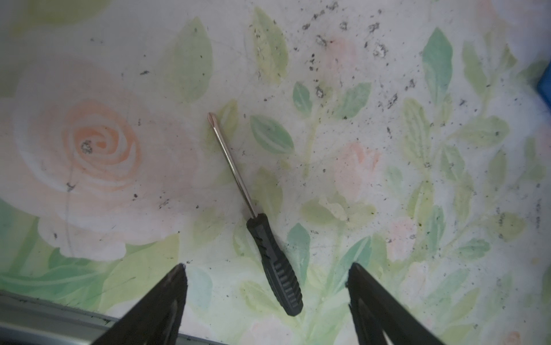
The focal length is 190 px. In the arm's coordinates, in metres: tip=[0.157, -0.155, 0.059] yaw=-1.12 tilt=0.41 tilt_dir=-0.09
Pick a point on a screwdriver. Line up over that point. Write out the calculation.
Screwdriver: at (278, 270)
Spot straight below the gripper: (255, 240)
Error right in the picture ≈ 0.016 m
Error up in the picture ≈ -0.020 m
Picture right, in the arm's axes = (cos(yaw), sin(yaw)) = (cos(-1.12), sin(-1.12)) = (0.436, -0.900)
Picture up, in the arm's axes = (-sin(yaw), cos(yaw)) = (0.900, 0.436)
Move = error right · picture right + error up · picture up = 0.016 · (0.436, -0.900) + (-0.020) · (0.900, 0.436) = (-0.011, -0.023) m
New position = tip + move = (0.157, -0.155) + (-0.011, -0.023) = (0.146, -0.178) m
Length of the move = √((-0.011)² + (-0.023)²) = 0.025 m
Already lined up (within 0.02 m)? 0.025 ≥ 0.02, so no
